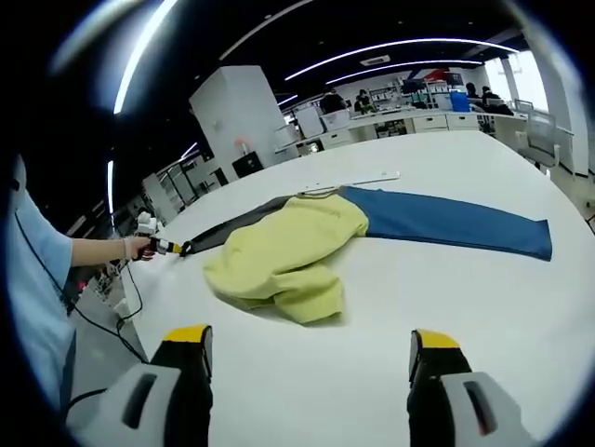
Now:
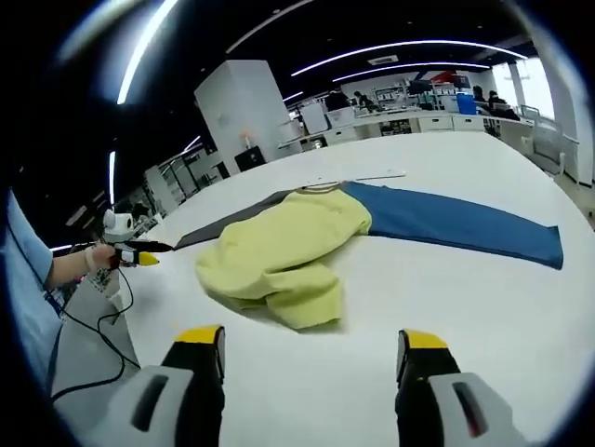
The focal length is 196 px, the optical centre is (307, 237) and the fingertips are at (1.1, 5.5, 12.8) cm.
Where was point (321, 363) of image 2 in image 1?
[325, 353]
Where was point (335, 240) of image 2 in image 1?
[334, 242]
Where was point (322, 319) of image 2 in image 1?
[324, 314]
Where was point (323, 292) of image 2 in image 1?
[325, 290]
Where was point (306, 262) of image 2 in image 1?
[309, 263]
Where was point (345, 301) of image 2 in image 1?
[345, 297]
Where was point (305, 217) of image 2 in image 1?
[305, 222]
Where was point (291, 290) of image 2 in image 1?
[296, 289]
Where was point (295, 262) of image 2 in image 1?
[299, 263]
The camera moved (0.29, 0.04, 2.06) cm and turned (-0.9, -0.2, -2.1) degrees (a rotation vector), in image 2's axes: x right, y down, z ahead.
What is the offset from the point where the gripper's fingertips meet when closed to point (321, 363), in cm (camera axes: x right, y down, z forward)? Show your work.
Same point in image 1: (325, 353)
Lens distortion: too large to triangulate
Depth by eye ≈ 14.3 cm
Right of the camera ≈ 1.2 cm
Down from the camera ≈ 10.8 cm
From the fingertips = (right, down, depth) - fingertips = (1.2, 10.8, 14.3) - (1.1, 5.5, 12.8) = (0.1, 5.3, 1.5) cm
Would closing now pinch that exact spot? no
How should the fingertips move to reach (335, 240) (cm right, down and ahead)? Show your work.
Same point in image 1: (334, 242)
Lens distortion: small
Without the rotation = (334, 242) rotated by (0.9, 0.2, 2.1) degrees = (335, 240)
Disparity in x = 335 - 335 = 0 px, too small to triangulate
Depth by eye ≈ 26.2 cm
Right of the camera = (x - centre x) * depth / focal length = (335 - 307) * 26.2 / 196 = 3.7 cm
Down from the camera = (y - centre y) * depth / focal length = (240 - 237) * 26.2 / 196 = 0.4 cm
From the fingertips = (right, down, depth) - fingertips = (3.7, 0.4, 26.2) - (1.1, 5.5, 12.8) = (2.6, -5.1, 13.4) cm
Would closing now pinch that exact spot? no
